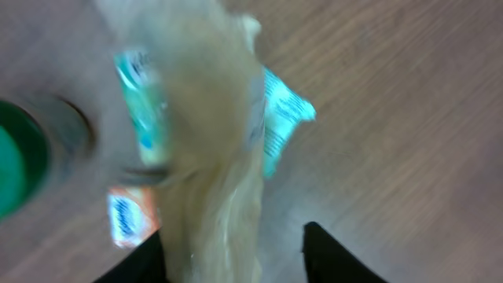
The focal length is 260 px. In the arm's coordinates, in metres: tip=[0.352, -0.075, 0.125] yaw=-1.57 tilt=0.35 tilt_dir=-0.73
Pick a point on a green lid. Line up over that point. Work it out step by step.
Green lid: at (23, 144)
Spot straight below the gripper: (213, 155)
Gap right in the image ≈ -0.098 m
Gap up in the image ≈ 0.027 m
Image right, in the arm's axes = (cos(yaw), sin(yaw)) = (cos(-1.57), sin(-1.57)) = (0.001, -1.000)
Image up, in the arm's axes = (-sin(yaw), cos(yaw)) = (1.000, 0.001)
Move = gap right × image right + gap up × image up = -0.098 × (0.001, -1.000) + 0.027 × (1.000, 0.001) = (0.027, 0.098) m
New position = tip + move = (0.352, -0.075) + (0.027, 0.098) = (0.379, 0.023) m
Length of the move = √(0.027² + 0.098²) = 0.102 m
Lined up before moving (within 0.02 m)? 0.102 ≥ 0.02, so no
